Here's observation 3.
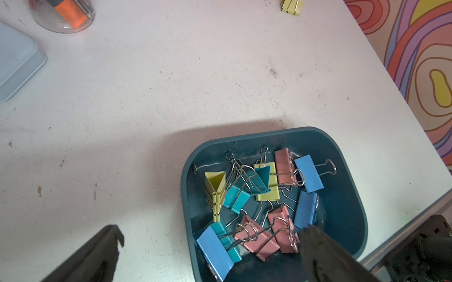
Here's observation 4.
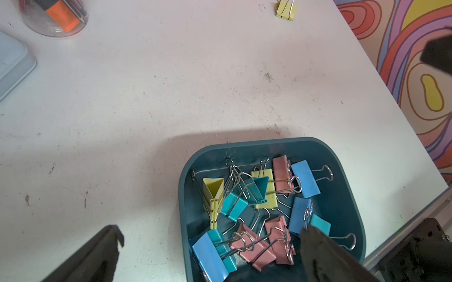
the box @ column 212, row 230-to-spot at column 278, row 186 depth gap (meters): 0.079
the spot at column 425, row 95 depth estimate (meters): 0.565
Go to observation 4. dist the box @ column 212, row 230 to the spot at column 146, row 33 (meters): 0.311
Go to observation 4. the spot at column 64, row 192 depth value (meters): 0.211
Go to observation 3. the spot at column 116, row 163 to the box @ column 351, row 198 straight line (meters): 0.330
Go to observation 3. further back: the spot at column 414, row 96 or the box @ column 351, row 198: spot at column 414, row 96
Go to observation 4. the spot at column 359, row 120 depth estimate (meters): 0.469
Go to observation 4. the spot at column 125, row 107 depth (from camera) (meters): 0.266
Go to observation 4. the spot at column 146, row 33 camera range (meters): 0.317
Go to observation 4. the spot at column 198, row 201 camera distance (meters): 0.267
